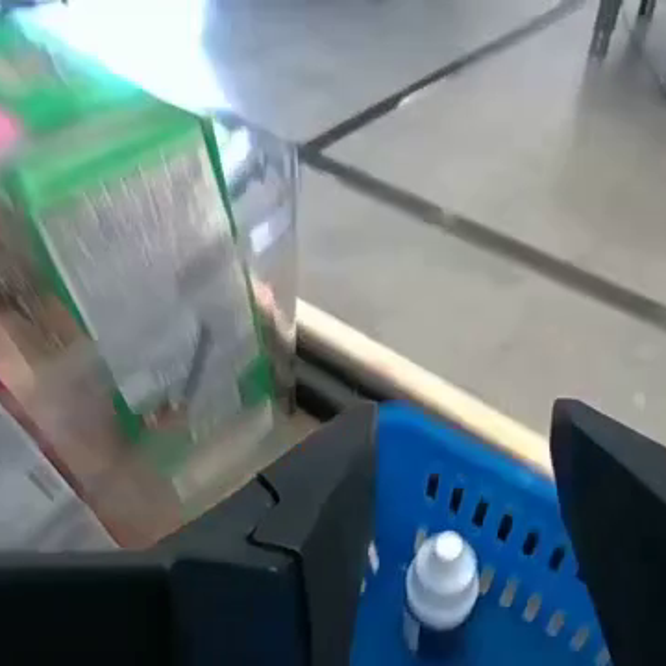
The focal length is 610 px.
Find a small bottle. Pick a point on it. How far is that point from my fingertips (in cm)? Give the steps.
Where the fingertips would meet: pixel (479, 432), depth ≈ 10.9 cm
Small bottle: pixel (443, 572), depth ≈ 14.5 cm
Ahead = object depth − fingertip depth = 14.5 − 10.9 = 3.6 cm
Right of the fingertips ≈ -0.5 cm
Down from the fingertips ≈ 4.0 cm
Straight-line distance = √(ahead² + right² + down²) = √(3.6² + (-0.5)² + 4.0²) = 5.4 cm
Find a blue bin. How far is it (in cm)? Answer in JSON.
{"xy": [454, 487], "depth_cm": 16.1}
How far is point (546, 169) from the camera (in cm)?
197.4
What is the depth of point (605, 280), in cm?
159.4
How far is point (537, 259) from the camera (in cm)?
164.3
